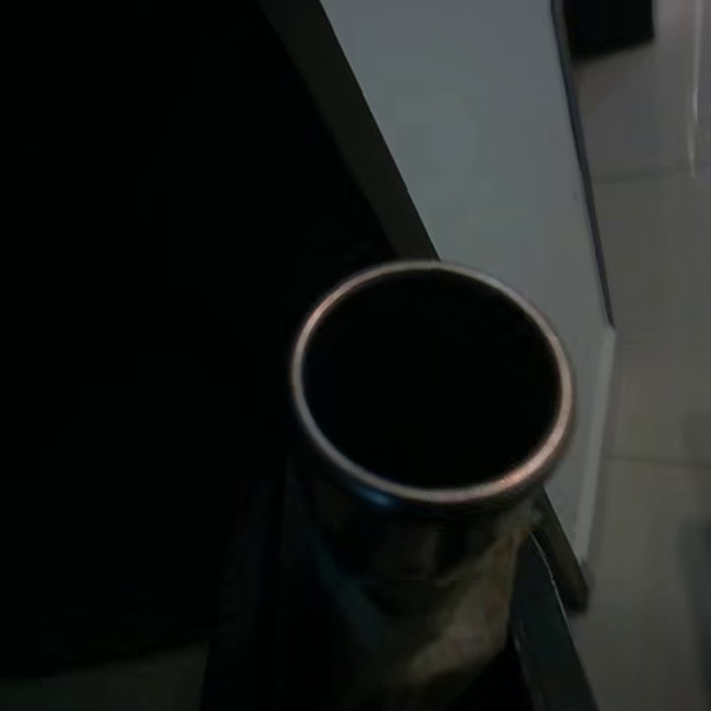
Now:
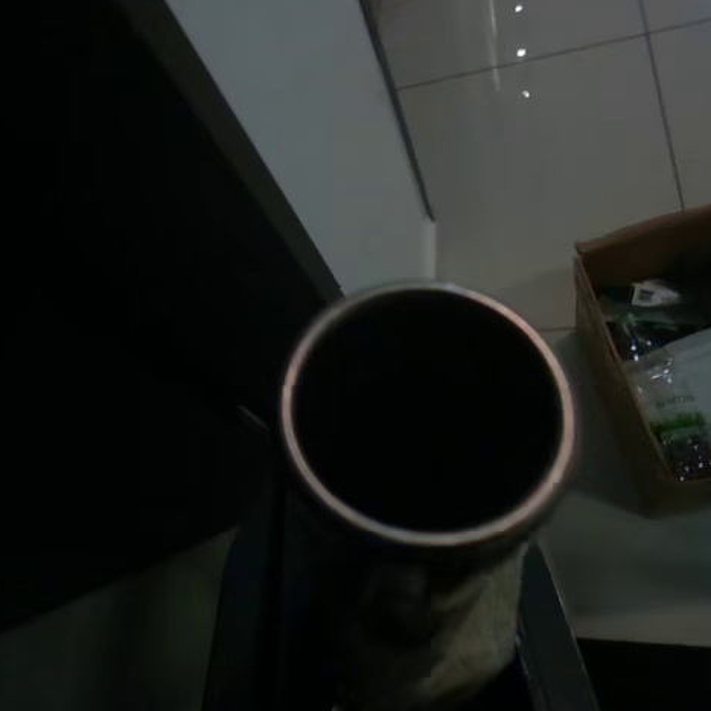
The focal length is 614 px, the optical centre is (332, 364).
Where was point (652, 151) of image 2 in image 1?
out of view
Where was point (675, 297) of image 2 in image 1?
out of view
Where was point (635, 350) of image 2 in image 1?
out of view
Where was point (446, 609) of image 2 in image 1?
on the gripper
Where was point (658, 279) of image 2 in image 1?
out of view
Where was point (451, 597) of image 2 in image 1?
on the gripper
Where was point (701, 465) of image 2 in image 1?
out of view
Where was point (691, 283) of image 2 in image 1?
out of view
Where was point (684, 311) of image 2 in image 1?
out of view
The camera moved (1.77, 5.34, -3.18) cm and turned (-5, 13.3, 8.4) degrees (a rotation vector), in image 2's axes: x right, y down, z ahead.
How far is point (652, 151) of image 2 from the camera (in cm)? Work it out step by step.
In image 1: out of view, so can't triangulate
Depth ≈ 93.6 cm
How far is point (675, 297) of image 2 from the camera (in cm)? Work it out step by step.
In image 1: out of view, so can't triangulate
Depth ≈ 75.3 cm
